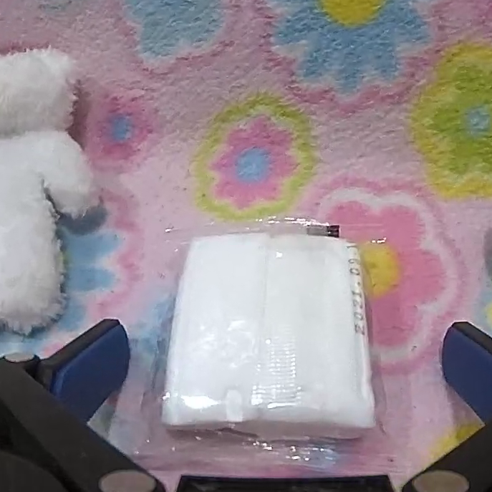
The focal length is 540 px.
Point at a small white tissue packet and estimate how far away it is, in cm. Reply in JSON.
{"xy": [267, 354], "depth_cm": 11.7}
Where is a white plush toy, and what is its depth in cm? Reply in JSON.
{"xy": [13, 154], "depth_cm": 16.8}
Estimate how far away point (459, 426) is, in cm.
12.9
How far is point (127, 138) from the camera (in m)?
0.206
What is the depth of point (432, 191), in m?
0.190
